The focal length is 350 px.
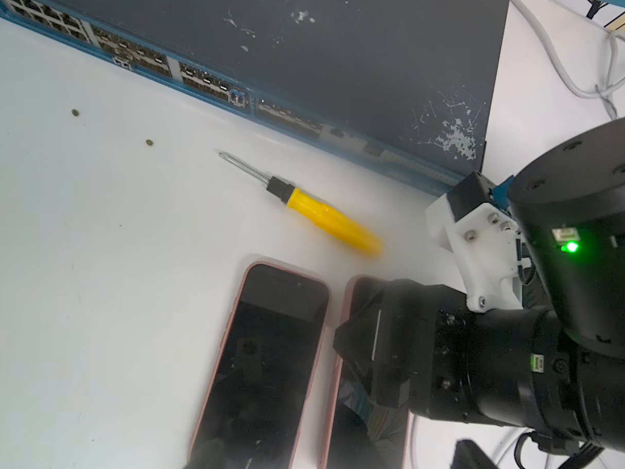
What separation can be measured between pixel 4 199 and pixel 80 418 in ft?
0.523

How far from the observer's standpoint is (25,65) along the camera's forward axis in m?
0.306

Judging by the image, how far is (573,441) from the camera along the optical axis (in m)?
0.146

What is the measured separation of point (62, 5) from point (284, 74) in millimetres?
166

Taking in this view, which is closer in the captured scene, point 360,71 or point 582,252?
point 582,252

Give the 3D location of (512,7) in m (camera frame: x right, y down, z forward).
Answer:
(0.258, -0.273, 0.447)

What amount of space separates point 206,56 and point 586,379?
1.028ft

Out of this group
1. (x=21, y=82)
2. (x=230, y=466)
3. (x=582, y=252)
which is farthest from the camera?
(x=21, y=82)

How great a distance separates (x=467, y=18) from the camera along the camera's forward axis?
350 mm

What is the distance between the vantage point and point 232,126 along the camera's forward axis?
0.326m

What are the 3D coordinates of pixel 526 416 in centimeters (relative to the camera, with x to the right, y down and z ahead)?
(10.2, 8.1, 15.3)

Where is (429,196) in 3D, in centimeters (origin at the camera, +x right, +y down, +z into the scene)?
(12.0, -3.6, 34.6)

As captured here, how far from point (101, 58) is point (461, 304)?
0.341 m

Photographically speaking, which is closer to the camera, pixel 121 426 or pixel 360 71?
pixel 121 426

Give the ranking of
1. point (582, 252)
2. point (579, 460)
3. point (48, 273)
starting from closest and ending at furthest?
1. point (582, 252)
2. point (579, 460)
3. point (48, 273)

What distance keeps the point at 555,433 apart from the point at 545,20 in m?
0.505

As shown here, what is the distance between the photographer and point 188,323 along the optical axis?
10.67 inches

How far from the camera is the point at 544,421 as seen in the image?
0.481 feet

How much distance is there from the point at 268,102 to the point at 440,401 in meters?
0.248

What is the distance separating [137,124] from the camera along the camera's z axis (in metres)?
0.309

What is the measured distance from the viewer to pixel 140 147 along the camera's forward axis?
304 millimetres

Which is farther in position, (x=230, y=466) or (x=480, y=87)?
(x=480, y=87)

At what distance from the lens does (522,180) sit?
0.128 metres
